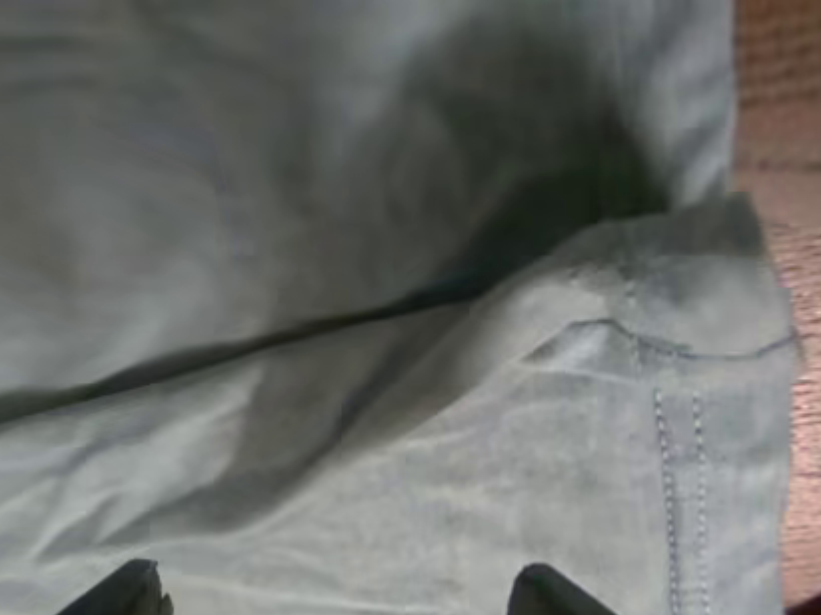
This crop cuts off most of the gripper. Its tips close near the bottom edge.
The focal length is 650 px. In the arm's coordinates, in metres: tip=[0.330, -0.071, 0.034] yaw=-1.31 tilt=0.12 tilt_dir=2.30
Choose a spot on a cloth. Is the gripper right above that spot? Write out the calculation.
Cloth: at (58, 200)
Spot straight below the gripper: (359, 432)
Gap right in the picture ≈ -0.056 m
Gap up in the picture ≈ 0.046 m
Picture right, in the arm's axes = (cos(yaw), sin(yaw)) = (cos(-1.31), sin(-1.31)) = (0.258, -0.966)
Picture up, in the arm's axes = (-sin(yaw), cos(yaw)) = (0.966, 0.258)
Move = gap right × picture right + gap up × picture up = -0.056 × (0.258, -0.966) + 0.046 × (0.966, 0.258) = (0.030, 0.066) m
Goal = tip + move = (0.330, -0.071) + (0.030, 0.066) = (0.360, -0.005) m
Length of the move = √(0.030² + 0.066²) = 0.072 m
Lined up (within 0.02 m)? 0.072 ≥ 0.02, so no
